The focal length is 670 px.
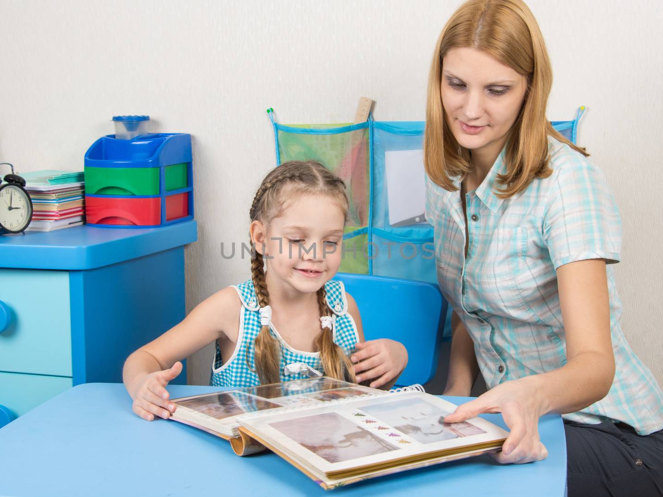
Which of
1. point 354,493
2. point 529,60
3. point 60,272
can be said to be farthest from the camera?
point 60,272

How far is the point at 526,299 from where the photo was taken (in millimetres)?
1209

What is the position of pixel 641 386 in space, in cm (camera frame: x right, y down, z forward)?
(55, 25, 121)

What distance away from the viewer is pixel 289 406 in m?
0.80

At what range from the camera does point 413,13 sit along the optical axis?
1.60 metres

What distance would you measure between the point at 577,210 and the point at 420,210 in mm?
566

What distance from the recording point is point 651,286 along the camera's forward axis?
1581mm

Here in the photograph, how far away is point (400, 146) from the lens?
1.61m

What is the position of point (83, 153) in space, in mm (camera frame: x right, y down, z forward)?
(-689, -264, 1866)

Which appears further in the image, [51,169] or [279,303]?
[51,169]

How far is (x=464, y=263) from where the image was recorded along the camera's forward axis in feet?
4.26

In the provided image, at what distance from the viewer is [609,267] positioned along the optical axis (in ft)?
4.39

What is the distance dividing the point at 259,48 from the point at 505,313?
3.05ft

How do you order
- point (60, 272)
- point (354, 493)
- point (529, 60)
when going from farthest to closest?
point (60, 272)
point (529, 60)
point (354, 493)

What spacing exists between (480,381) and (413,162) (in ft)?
1.85

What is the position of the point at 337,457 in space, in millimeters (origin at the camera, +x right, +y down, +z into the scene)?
(5, 199, 643)

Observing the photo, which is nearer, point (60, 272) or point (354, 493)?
point (354, 493)

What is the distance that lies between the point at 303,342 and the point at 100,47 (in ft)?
3.50

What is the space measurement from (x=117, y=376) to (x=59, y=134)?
0.78 m

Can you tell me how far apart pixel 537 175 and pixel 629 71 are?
1.78ft

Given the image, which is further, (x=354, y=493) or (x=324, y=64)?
(x=324, y=64)

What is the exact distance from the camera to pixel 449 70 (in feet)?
3.83

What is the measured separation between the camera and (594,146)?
156cm
